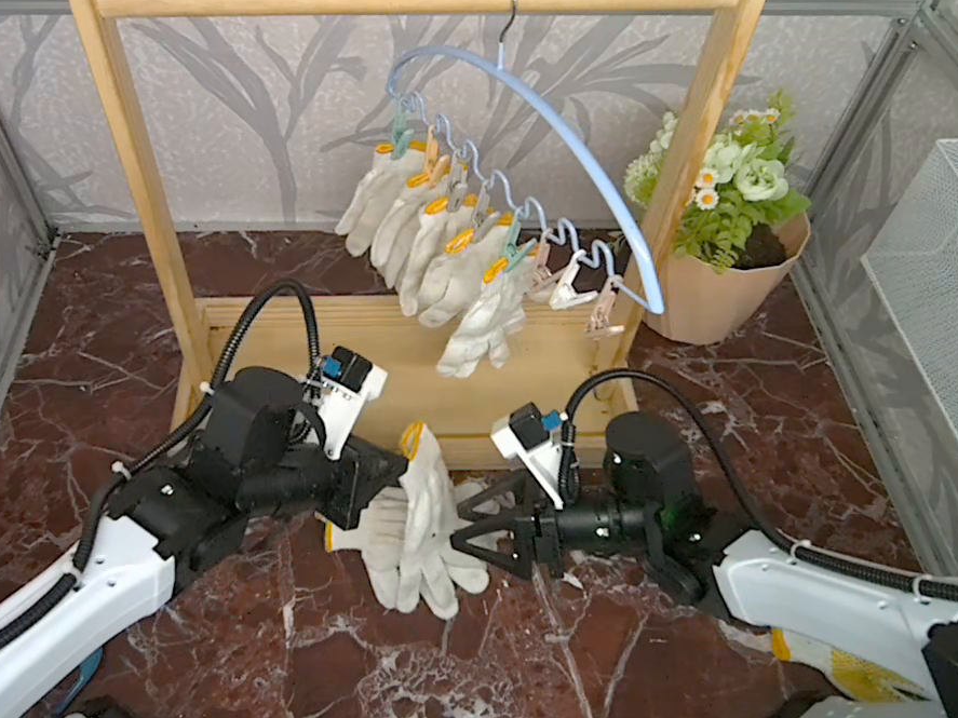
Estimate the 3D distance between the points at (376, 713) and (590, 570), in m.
0.279
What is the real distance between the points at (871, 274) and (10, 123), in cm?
111.6
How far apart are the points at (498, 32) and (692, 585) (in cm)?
70.6
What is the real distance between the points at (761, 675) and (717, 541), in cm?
29.0
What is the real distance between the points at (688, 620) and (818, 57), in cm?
73.7
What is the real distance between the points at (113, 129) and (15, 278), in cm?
62.4
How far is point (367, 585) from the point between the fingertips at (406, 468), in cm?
19.6
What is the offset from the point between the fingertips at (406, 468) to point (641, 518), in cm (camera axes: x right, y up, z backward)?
19.9, -2.6, 8.1
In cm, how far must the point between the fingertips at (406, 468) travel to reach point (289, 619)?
24.2
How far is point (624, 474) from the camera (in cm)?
68.3
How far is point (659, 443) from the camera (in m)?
0.669
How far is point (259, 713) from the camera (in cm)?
80.0
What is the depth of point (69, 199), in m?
1.228
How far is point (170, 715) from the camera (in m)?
0.798
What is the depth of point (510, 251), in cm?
76.3
